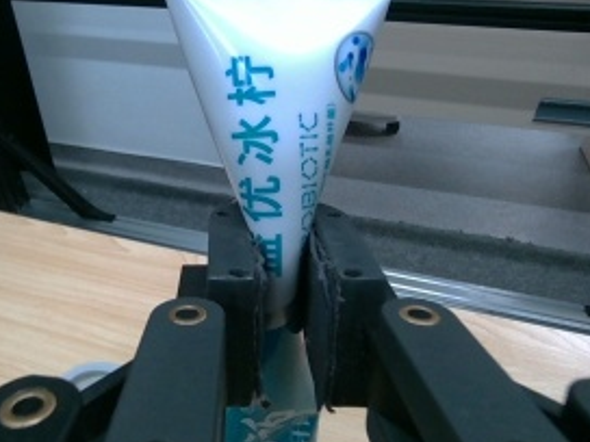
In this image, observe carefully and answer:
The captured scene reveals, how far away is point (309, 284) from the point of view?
0.306 feet

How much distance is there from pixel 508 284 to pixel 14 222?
3.980 feet

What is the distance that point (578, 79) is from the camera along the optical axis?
1.227 m

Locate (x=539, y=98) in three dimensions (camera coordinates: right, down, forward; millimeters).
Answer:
(613, -312, 1276)

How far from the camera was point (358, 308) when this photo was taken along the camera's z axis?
7.9cm

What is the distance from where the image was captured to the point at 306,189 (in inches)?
3.39

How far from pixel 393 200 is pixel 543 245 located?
0.434m

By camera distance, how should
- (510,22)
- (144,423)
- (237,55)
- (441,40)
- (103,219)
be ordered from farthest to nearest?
(103,219), (441,40), (510,22), (237,55), (144,423)

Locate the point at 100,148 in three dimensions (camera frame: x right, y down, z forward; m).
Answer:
(-0.700, -0.262, 1.619)

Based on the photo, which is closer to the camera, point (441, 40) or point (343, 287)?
point (343, 287)

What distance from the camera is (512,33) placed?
1.191 m

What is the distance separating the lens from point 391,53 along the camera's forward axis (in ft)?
4.171

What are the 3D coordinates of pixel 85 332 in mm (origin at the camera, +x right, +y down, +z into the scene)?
(-192, 103, 413)

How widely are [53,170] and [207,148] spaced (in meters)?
0.491

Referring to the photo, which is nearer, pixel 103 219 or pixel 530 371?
pixel 530 371

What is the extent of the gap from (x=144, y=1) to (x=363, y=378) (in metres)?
1.103

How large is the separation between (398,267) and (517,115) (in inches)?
19.85

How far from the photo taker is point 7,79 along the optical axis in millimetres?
1205

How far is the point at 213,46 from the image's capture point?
0.239ft

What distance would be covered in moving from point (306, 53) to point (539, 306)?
1343 millimetres

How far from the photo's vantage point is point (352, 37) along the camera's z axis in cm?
7.5

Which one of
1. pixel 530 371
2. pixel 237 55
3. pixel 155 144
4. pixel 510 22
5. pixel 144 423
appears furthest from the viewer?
pixel 155 144

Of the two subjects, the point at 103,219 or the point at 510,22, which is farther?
the point at 103,219
